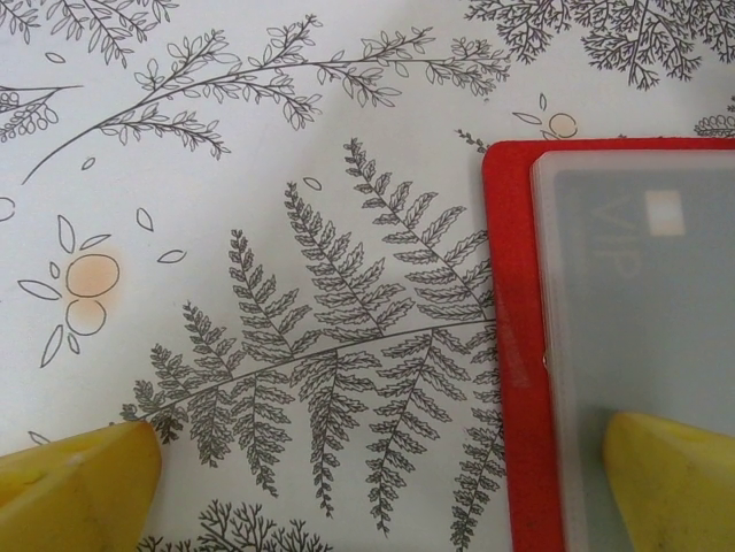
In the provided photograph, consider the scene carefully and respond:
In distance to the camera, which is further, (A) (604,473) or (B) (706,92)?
(B) (706,92)

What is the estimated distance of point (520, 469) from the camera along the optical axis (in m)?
0.098

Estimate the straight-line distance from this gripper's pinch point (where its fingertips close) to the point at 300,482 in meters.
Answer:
0.022

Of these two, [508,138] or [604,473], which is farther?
[508,138]

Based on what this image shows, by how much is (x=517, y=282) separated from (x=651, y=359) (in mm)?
35

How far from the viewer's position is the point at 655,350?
102 millimetres

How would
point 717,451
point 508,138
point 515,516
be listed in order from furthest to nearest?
point 508,138 > point 515,516 > point 717,451

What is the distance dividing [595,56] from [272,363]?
120mm

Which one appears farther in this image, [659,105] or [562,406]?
[659,105]

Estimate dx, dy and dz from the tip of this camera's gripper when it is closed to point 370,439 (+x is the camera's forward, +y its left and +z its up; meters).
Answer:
(0.007, 0.002, -0.003)

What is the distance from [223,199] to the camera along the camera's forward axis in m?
0.113

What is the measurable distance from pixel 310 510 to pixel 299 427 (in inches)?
0.70

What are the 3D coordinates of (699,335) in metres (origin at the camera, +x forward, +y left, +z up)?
(0.102, -0.075, -0.013)

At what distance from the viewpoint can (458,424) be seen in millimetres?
102

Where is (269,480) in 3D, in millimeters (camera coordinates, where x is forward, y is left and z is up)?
(99, 23, -45)

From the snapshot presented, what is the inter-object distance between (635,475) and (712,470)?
1.9 centimetres

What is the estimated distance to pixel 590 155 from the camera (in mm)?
108

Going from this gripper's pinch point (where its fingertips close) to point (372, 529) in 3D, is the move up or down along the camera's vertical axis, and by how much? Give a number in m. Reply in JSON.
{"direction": "down", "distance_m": 0.021}

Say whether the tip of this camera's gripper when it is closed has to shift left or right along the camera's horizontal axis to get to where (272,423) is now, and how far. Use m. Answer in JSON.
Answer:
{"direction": "left", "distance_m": 0.024}

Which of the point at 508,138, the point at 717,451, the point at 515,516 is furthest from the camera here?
the point at 508,138

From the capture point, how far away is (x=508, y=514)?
0.321 ft

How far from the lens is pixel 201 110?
118 millimetres

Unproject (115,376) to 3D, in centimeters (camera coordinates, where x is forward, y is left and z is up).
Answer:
(10.3, 6.0, -2.3)

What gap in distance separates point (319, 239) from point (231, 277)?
0.92 inches

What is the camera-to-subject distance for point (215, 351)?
10.5 cm

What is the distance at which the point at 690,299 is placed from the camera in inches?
3.99

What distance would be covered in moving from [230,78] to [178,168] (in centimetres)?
2.9
